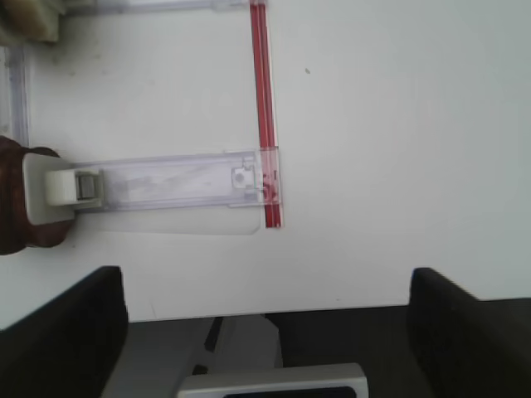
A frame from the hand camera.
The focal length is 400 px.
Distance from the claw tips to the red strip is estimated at 209 millimetres.
